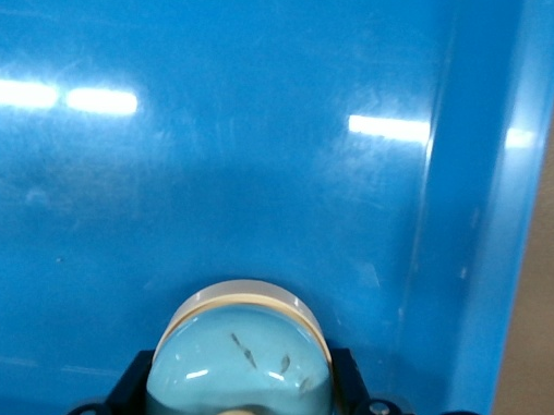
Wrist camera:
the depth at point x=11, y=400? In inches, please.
6.6 inches
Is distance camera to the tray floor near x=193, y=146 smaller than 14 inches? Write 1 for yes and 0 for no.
1
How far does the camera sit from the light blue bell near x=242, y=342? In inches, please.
4.6 inches
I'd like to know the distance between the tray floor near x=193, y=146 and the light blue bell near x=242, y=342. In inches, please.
2.9 inches
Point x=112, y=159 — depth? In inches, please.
6.2 inches
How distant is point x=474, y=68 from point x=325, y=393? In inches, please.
4.4 inches
